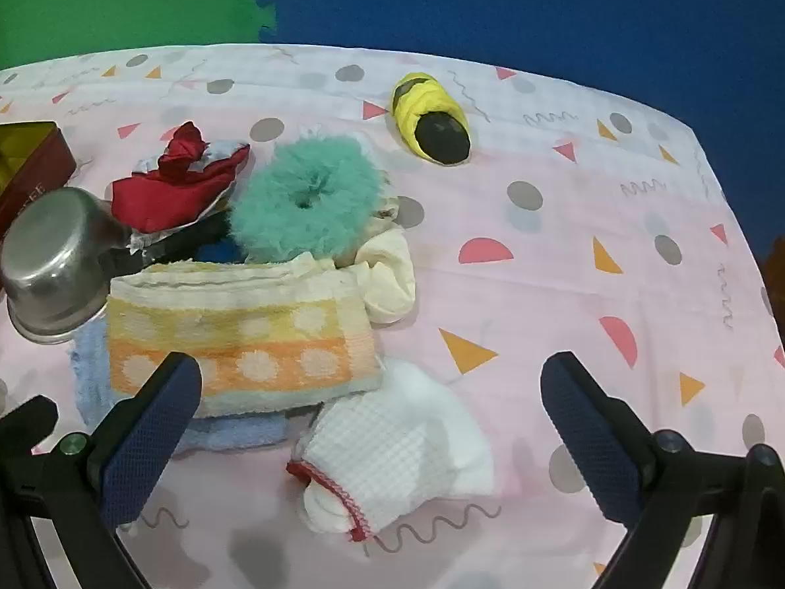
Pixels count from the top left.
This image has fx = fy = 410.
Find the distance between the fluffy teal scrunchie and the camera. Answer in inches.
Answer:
8.6 inches
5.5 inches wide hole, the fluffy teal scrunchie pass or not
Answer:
yes
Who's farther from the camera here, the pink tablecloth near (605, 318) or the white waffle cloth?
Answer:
the pink tablecloth
